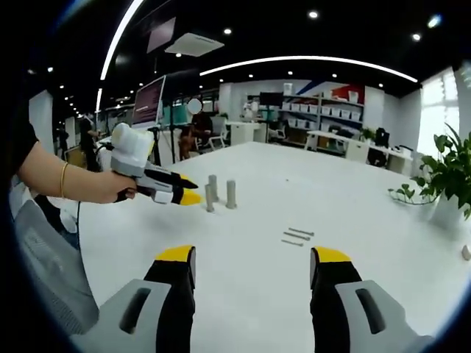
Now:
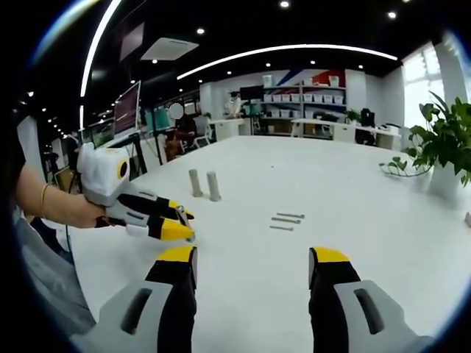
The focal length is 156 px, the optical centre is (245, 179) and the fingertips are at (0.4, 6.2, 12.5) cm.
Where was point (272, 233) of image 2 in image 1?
[282, 247]
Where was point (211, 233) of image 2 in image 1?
[225, 239]
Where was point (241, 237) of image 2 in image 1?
[253, 246]
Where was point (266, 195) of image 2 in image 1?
[280, 209]
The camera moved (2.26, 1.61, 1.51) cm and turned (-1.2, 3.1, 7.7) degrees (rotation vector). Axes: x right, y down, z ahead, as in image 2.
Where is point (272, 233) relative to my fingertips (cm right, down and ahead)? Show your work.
Match in image 1: (282, 247)
Lens distortion: small
With the camera's turn undone = (282, 247) rotated by (1.2, -3.1, -7.7) degrees = (281, 237)
Parallax in x = 281 - 272 = 9 px, too small to triangulate
Estimated depth: about 23.9 cm
Right of the camera: about 4.3 cm
Down from the camera: about 8.7 cm
Offset = (right, down, depth) - fingertips = (4.3, 8.7, 23.9) - (0.4, 6.2, 12.5) = (3.9, 2.5, 11.4) cm
Is that point where the fingertips would close? no
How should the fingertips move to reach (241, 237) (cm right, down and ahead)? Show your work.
Match in image 1: (253, 246)
Lens distortion: too large to triangulate
Estimated depth: about 23.7 cm
Right of the camera: about -0.6 cm
Down from the camera: about 9.2 cm
Offset = (right, down, depth) - fingertips = (-0.6, 9.2, 23.7) - (0.4, 6.2, 12.5) = (-1.0, 3.0, 11.2) cm
Is that point where the fingertips would close? no
